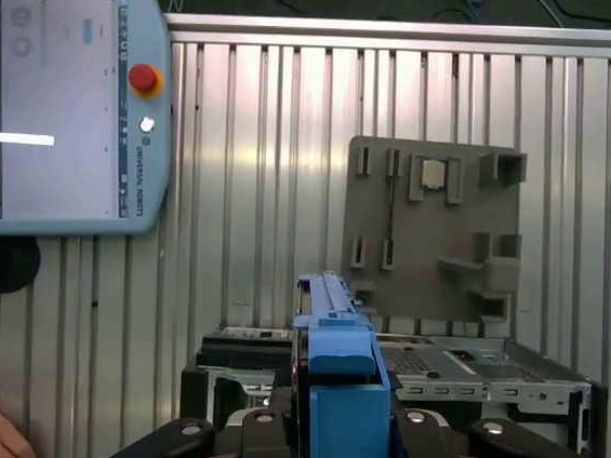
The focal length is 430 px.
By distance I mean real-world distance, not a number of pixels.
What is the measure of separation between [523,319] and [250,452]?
524mm

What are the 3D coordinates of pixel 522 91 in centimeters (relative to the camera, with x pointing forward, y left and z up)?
(53.5, -27.4, 17.4)

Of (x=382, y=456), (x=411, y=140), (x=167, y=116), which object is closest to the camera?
(x=382, y=456)

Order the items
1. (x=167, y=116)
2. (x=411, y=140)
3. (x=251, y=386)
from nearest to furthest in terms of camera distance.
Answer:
1. (x=251, y=386)
2. (x=167, y=116)
3. (x=411, y=140)

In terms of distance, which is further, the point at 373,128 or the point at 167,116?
the point at 373,128

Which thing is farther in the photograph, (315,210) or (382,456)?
(315,210)

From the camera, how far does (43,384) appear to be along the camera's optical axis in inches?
20.64

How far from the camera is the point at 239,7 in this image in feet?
4.51

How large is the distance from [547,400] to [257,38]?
0.49 meters

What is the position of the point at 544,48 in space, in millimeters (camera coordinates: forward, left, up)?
(535, -302, 229)

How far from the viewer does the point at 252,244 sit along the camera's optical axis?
0.53 m

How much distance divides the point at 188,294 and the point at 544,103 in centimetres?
50.5

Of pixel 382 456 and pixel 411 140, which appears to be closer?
pixel 382 456

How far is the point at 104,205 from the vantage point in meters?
0.49

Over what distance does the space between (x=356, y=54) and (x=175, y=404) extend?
48.8 centimetres

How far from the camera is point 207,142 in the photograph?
0.53 meters

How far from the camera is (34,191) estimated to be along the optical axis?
49.2 centimetres

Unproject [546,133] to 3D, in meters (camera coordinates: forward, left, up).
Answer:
(0.538, -0.305, 0.121)

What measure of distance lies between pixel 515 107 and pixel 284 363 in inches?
16.66

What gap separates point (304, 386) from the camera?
0.12 m

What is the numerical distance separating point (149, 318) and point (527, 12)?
59.46 inches

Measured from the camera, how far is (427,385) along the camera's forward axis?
1.172 feet

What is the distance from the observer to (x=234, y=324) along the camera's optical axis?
528 mm
